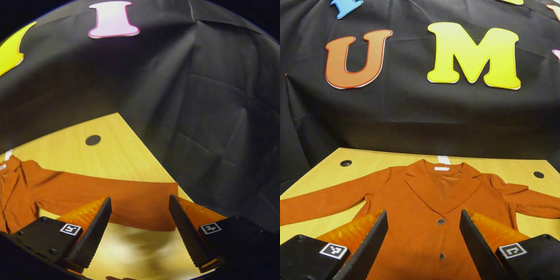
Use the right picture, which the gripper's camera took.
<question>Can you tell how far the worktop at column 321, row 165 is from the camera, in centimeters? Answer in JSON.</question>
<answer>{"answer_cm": 59.1}</answer>
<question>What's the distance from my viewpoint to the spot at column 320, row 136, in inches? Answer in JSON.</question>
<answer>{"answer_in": 27.9}</answer>
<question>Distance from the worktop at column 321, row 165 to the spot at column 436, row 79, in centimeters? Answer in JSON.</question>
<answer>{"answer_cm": 62.7}</answer>
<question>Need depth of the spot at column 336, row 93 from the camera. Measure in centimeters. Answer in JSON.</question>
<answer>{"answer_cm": 58.4}</answer>
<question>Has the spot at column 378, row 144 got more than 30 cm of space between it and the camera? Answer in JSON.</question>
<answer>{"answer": true}</answer>
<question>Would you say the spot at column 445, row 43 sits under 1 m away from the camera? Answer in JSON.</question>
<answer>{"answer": true}</answer>
